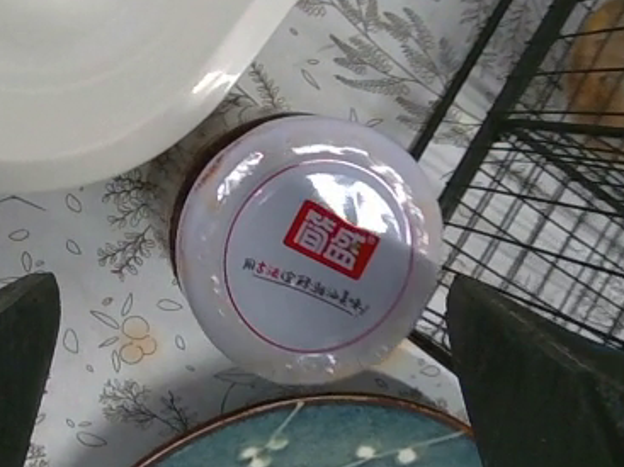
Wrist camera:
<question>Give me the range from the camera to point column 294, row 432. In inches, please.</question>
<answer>~9.5in</answer>
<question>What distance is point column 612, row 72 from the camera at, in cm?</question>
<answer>~20.3cm</answer>
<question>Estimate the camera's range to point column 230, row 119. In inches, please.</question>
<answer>~9.1in</answer>
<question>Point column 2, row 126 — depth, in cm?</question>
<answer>~15.8cm</answer>
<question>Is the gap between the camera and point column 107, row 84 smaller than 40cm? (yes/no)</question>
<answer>yes</answer>
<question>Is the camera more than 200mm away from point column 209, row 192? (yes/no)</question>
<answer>no</answer>
